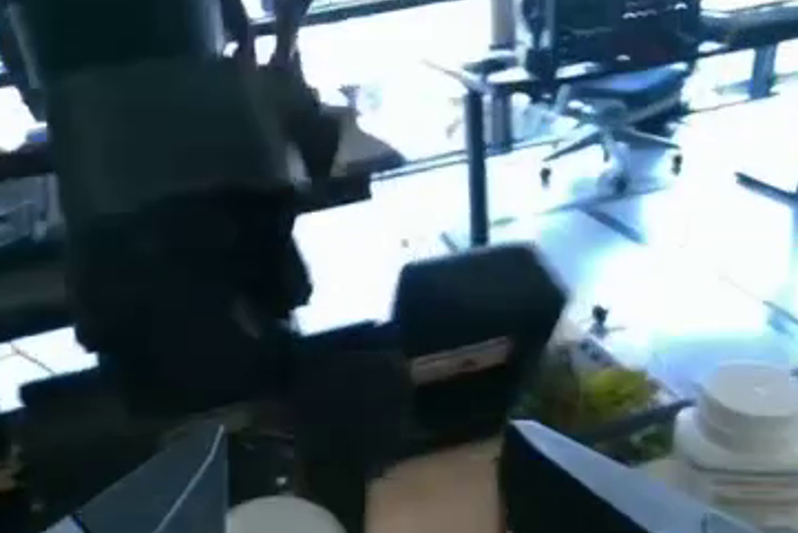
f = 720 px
What's the horizontal offset of the white cap located at column 752, row 405 from the tool tip in this view?
1: right 16.2 centimeters
2: left 16.2 centimeters
1

What's the camera depth reading for the white cap located at column 752, row 405?
1: 40.1 centimeters
2: 58.1 centimeters
3: 27.7 centimeters
3

